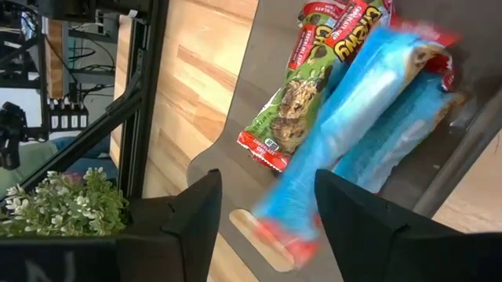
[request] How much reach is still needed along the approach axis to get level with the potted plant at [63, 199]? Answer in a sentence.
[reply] Measured along the approach axis, the fingertips are short of the potted plant at [63, 199] by 12.1cm.
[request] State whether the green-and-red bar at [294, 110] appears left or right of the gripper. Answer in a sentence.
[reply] To bring the tool in line with the green-and-red bar at [294, 110], nudge it right.
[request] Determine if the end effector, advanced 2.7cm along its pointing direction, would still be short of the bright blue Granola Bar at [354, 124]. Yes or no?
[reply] Yes.
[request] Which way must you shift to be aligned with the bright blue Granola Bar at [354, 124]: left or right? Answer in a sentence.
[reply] Relative to my fingers, the bright blue Granola Bar at [354, 124] is on my right.
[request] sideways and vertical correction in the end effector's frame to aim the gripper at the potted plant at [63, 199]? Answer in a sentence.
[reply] To center the potted plant at [63, 199] on the tool axis, the gripper moves 19.8cm left and 9.1cm down.
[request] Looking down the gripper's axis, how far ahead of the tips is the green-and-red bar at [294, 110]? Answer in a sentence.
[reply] The remaining forward travel before the fingers are even with the green-and-red bar at [294, 110] is 6.3cm.
